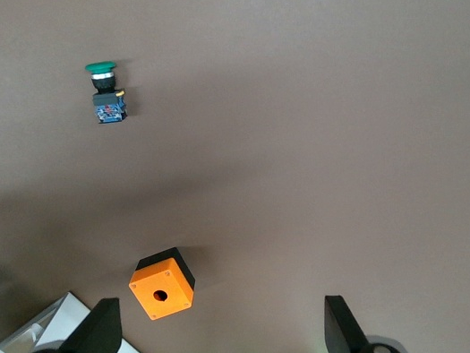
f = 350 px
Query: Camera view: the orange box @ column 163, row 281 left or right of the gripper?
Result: left
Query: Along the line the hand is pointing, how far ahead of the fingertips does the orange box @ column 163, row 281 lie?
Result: approximately 353 millimeters
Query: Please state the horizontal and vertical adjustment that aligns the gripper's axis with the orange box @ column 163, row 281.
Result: 112 millimeters to the left, 145 millimeters down
